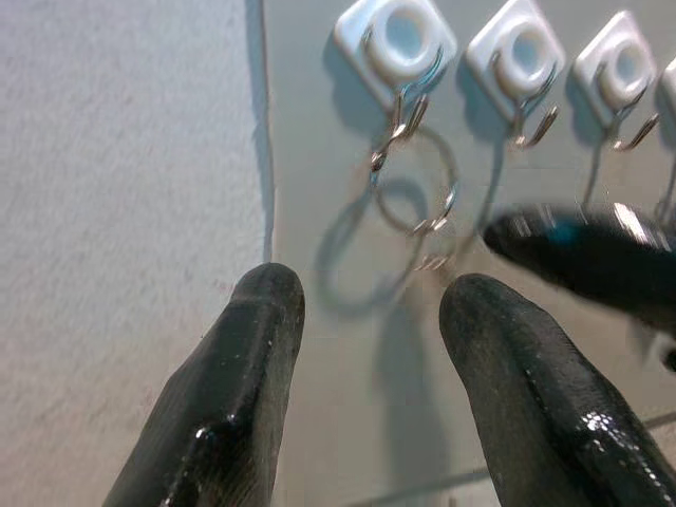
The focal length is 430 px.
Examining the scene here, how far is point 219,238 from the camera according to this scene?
6.42 inches

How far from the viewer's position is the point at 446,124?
0.604ft

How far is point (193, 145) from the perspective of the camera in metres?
0.15

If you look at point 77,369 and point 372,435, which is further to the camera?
point 372,435

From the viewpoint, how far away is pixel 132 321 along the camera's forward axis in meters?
0.16

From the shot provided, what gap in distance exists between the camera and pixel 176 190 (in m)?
0.15

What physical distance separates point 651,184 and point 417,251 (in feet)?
0.50

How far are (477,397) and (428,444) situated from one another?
141 mm

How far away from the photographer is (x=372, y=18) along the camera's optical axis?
16.1 cm

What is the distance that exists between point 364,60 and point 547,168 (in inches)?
4.21

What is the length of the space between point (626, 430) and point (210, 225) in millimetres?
140

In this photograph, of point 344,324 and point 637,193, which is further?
point 637,193

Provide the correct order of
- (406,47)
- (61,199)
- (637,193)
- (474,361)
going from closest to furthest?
(474,361)
(61,199)
(406,47)
(637,193)

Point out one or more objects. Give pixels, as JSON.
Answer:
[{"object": "ring", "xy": [415, 195]}]

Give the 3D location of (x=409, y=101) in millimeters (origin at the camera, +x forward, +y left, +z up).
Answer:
(175, -27, 61)

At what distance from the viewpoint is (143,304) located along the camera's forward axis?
0.16 m

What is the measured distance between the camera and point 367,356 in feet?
0.62

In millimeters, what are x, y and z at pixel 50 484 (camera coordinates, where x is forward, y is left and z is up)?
(155, 105, -83)
